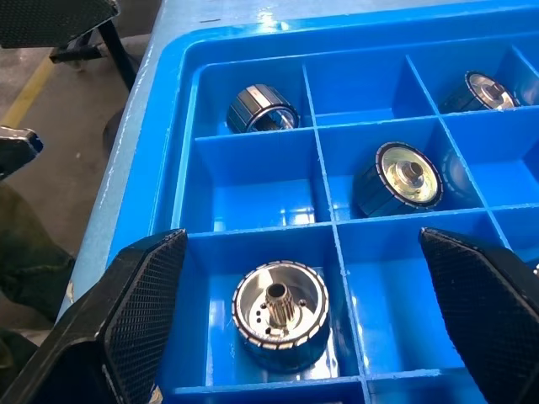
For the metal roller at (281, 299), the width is 3 cm.
